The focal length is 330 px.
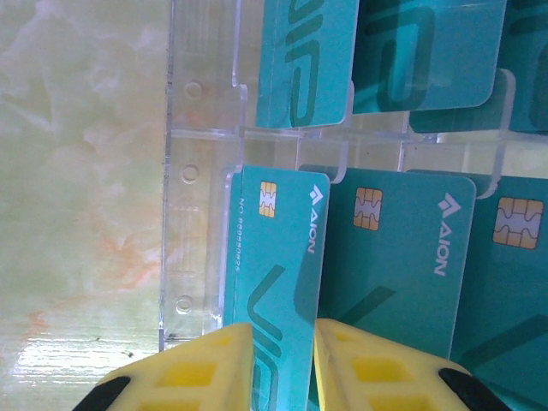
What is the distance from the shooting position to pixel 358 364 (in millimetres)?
70

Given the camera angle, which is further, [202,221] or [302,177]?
[202,221]

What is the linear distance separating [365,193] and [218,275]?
0.093m

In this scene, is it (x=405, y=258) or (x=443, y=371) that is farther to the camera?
(x=405, y=258)

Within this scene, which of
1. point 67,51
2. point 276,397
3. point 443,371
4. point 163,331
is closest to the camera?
point 443,371

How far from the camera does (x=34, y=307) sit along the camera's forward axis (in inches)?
5.87

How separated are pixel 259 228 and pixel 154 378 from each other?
0.057 meters

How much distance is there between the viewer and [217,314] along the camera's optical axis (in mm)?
162

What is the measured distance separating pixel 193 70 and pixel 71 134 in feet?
0.193

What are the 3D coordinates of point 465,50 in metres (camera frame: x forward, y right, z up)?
(0.071, 0.041, 0.033)

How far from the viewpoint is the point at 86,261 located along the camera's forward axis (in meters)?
0.150

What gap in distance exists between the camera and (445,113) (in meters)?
0.078

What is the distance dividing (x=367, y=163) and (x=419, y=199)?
0.84 inches

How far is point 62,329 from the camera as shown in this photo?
152 mm

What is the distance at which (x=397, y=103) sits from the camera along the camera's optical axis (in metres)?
0.084

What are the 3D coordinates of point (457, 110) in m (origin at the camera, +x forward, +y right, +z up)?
(0.075, 0.041, 0.022)

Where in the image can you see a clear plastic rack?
(197,215)

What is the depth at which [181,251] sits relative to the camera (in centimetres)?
15.6
